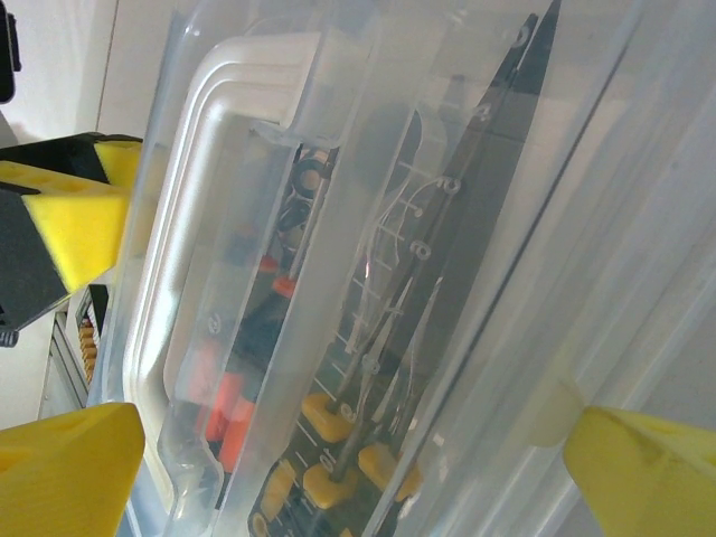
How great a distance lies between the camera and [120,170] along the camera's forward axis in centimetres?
20.8

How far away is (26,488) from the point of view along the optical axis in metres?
0.063

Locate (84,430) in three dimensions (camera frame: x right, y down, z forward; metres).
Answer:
(-0.048, 0.029, 0.077)

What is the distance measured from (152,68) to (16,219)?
38.7 cm

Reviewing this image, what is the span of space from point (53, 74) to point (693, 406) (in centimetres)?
71.5

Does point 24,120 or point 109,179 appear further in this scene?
point 24,120

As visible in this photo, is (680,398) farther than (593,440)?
Yes

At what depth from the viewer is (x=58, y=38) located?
550 mm

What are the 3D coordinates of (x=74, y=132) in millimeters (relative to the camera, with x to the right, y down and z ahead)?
(-387, -187, 599)

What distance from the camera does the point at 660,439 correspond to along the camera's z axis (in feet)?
0.243

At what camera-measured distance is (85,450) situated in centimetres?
7.6

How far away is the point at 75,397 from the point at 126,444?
25.45 inches

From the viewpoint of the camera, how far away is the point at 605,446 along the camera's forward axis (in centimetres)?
8.6

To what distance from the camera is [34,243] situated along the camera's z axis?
5.79 inches

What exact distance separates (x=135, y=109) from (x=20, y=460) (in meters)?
0.505

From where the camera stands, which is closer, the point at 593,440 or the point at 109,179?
the point at 593,440

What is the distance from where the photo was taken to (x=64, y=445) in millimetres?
71
